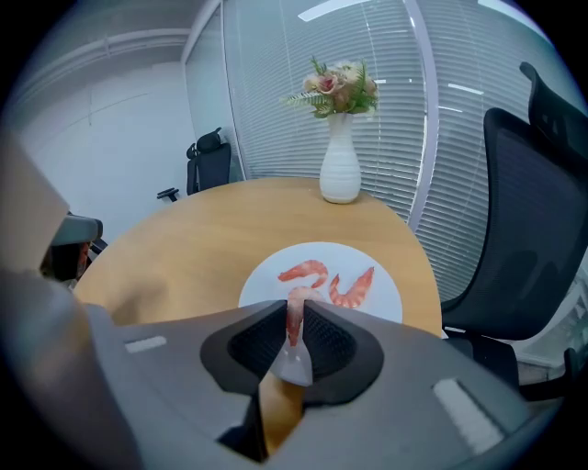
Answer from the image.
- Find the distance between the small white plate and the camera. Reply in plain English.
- The z-distance from the camera to the small white plate is 171 mm.
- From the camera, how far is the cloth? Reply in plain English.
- I can't see the cloth here.
